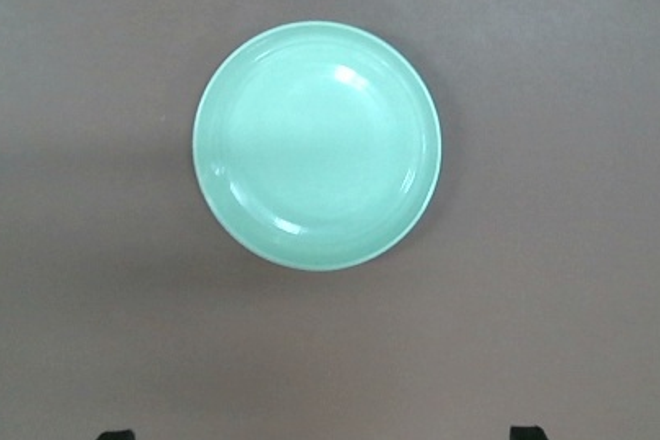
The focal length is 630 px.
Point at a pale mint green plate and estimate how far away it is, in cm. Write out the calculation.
Pixel: (316, 125)
Edges: (193, 145), (440, 145)
Size in pixels = 440 - 193 = 247 px
Actual size ≈ 19.6 cm
Depth = focal length · actual size / size in pixels = 630 · 19.6 / 247 = 50.0 cm
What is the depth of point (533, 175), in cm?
52.4
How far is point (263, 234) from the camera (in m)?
0.525
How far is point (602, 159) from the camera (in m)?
0.520
